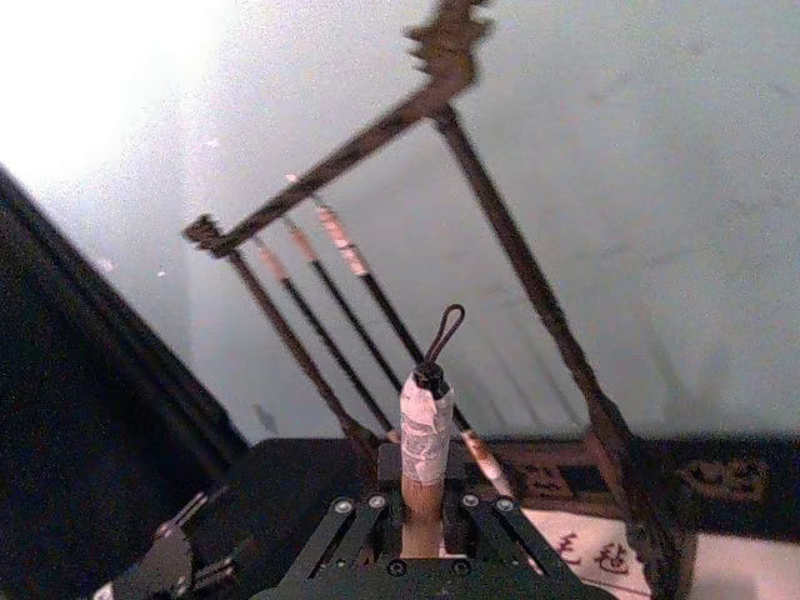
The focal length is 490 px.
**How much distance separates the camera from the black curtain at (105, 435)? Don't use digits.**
thirty-eight inches

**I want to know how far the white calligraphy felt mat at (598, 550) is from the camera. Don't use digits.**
fourteen inches

